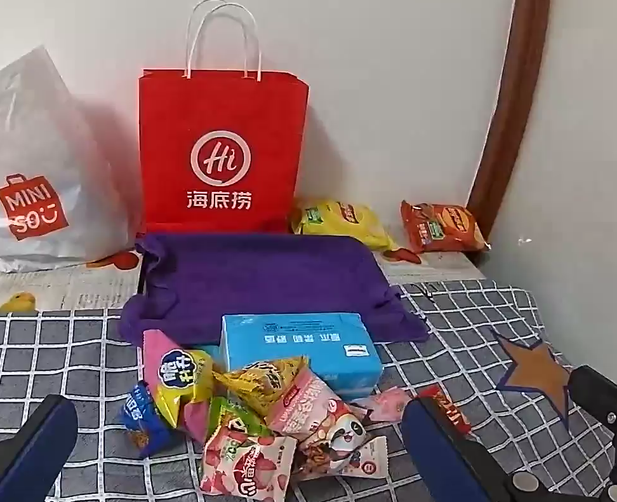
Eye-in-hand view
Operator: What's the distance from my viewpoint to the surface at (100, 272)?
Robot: 507 mm.
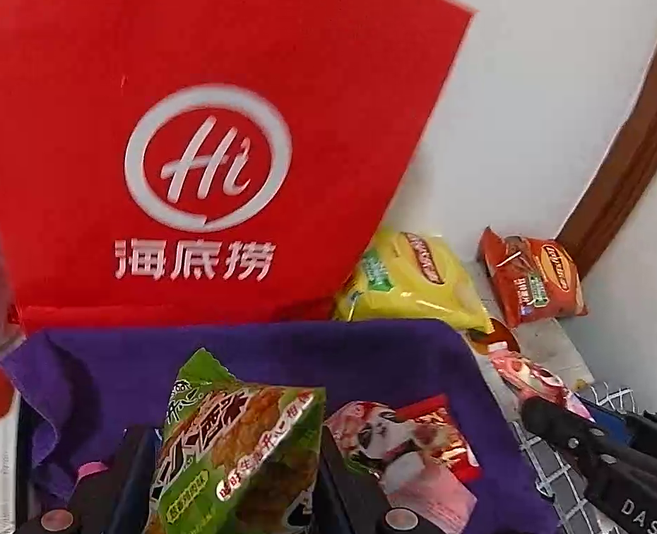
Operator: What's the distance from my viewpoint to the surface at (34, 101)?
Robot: 148 mm.
